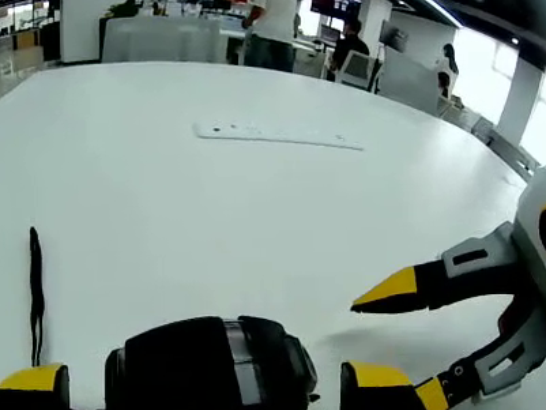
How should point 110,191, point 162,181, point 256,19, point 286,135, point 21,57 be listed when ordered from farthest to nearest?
point 21,57 → point 256,19 → point 286,135 → point 162,181 → point 110,191

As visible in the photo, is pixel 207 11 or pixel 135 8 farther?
pixel 207 11

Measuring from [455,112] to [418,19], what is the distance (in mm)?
2896

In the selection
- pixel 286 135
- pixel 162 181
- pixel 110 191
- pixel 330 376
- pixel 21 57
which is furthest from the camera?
pixel 21 57

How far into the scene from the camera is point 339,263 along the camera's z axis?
25.7 centimetres

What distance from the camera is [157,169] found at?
0.992ft

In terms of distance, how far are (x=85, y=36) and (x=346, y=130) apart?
518.8 centimetres

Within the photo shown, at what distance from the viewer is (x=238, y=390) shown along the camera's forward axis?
0.236 ft

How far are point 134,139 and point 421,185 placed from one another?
0.47 meters

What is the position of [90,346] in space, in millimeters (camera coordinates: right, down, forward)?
(-110, 88, 136)

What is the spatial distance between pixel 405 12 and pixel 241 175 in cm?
757.0

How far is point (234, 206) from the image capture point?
0.930 ft

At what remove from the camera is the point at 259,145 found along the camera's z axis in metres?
0.41

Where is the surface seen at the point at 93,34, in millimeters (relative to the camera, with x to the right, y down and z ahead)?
(-2867, -3024, 3600)

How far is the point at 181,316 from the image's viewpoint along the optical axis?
17.5 centimetres

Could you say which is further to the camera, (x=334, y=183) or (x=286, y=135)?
(x=286, y=135)

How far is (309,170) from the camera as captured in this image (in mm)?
384

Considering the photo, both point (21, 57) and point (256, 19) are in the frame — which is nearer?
point (256, 19)

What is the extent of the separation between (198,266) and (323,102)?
2.048 ft

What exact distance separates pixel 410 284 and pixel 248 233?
0.478ft

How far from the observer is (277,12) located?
2.49m

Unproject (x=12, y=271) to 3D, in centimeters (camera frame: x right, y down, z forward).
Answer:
(-19.8, 4.9, 15.1)

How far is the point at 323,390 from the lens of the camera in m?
0.16
